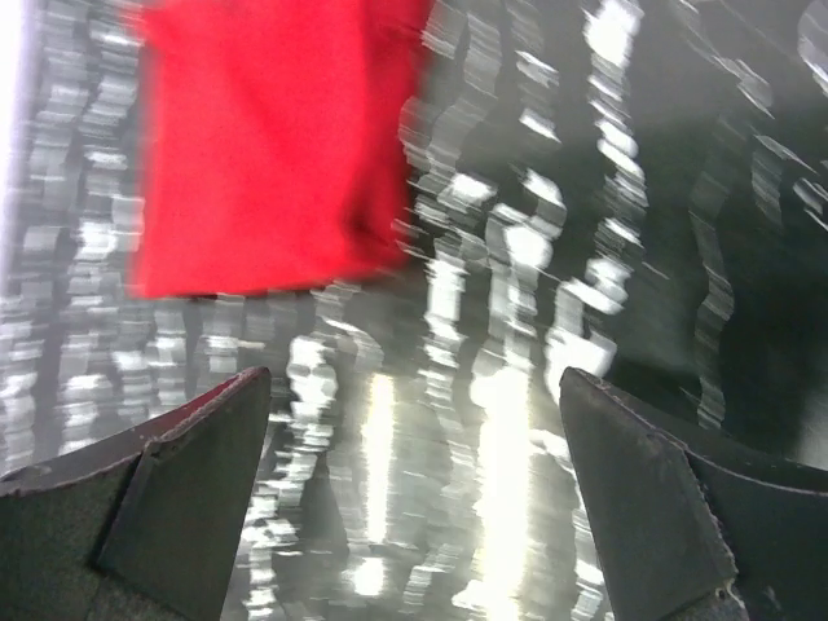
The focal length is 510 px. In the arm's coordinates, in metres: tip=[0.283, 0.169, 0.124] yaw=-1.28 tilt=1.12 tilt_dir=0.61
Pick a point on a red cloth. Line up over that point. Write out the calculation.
Red cloth: pixel (274, 190)
Spot straight below the gripper: (542, 386)
Error right in the picture ≈ -0.148 m
Error up in the picture ≈ 0.119 m
Picture right, in the arm's axes = (cos(yaw), sin(yaw)) = (cos(-1.28), sin(-1.28)) = (0.287, -0.958)
Picture up, in the arm's axes = (-sin(yaw), cos(yaw)) = (0.958, 0.287)
Move = error right × picture right + error up × picture up = -0.148 × (0.287, -0.958) + 0.119 × (0.958, 0.287) = (0.072, 0.176) m
New position = tip + move = (0.283, 0.169) + (0.072, 0.176) = (0.355, 0.345) m
Distance to move = √(0.072² + 0.176²) = 0.190 m
Lined up before the move (within 0.02 m)? 0.190 ≥ 0.02, so no
